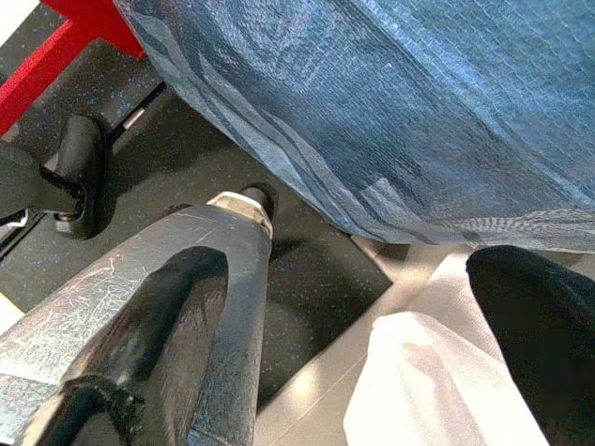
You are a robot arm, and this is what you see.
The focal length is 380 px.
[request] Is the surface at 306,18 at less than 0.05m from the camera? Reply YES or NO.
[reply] NO.
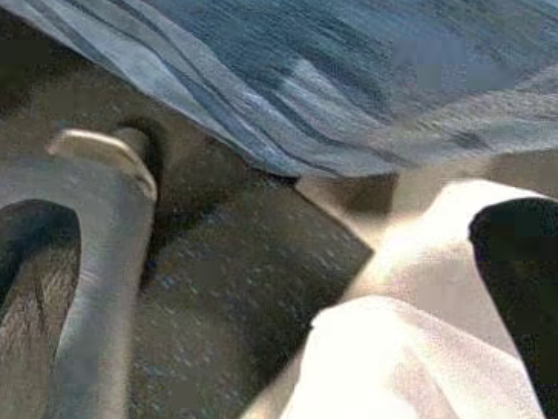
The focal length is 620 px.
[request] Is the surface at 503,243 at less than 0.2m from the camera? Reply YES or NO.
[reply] YES.
